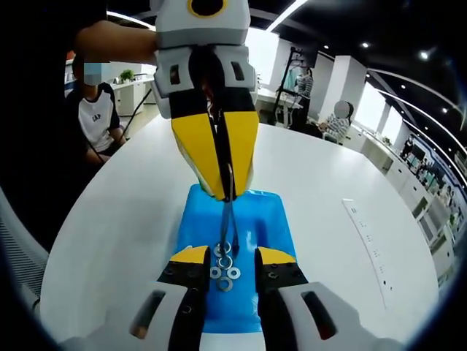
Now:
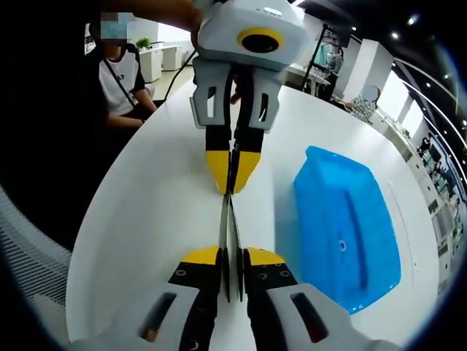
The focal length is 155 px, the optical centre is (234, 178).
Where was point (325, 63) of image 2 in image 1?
[294, 86]
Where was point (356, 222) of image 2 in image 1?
hidden
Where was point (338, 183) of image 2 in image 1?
[245, 213]
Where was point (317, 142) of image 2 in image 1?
hidden
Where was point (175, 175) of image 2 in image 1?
[111, 208]
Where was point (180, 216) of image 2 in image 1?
[109, 235]
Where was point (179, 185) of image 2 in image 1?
[112, 215]
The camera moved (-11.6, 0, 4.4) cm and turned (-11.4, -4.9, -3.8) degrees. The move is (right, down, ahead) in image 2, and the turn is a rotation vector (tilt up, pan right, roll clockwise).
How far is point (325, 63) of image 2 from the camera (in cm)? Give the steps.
Same point in image 1: (294, 86)
Lens distortion: too large to triangulate
Estimated depth ≈ 110.3 cm
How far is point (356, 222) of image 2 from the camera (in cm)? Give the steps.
Same point in image 1: hidden, so can't triangulate
Estimated depth ≈ 15.8 cm
